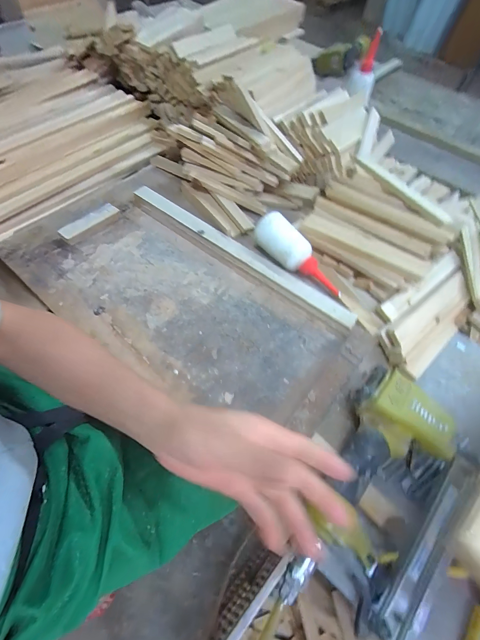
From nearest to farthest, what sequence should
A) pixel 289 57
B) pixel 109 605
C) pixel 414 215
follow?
1. pixel 414 215
2. pixel 289 57
3. pixel 109 605

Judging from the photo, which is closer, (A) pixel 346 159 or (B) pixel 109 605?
(A) pixel 346 159

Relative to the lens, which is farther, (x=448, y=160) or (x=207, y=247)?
(x=448, y=160)

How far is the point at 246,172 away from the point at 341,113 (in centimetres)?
23.3

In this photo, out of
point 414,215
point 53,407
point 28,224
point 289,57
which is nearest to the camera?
point 53,407

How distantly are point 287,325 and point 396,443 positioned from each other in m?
0.207

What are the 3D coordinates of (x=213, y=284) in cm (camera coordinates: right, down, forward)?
(-4.3, -5.9, 47.8)

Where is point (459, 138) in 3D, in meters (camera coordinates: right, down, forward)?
(0.588, -0.486, 0.774)

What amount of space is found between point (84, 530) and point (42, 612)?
77 millimetres

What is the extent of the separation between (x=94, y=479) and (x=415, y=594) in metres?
0.372

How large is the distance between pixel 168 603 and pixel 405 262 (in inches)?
39.57

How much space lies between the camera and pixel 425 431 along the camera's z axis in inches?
12.56

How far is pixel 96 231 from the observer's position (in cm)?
51.2

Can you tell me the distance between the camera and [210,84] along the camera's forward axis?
0.577 meters

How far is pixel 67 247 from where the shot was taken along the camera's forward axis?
1.620 ft

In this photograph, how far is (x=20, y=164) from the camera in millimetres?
564

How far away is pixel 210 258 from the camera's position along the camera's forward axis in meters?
0.501

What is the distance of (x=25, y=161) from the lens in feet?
1.868

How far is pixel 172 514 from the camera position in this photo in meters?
0.412

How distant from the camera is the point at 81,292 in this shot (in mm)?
452

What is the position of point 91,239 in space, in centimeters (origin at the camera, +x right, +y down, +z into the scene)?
(-26.0, -14.1, 50.5)

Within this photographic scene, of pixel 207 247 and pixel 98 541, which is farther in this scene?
pixel 207 247

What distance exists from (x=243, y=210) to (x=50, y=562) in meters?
0.581
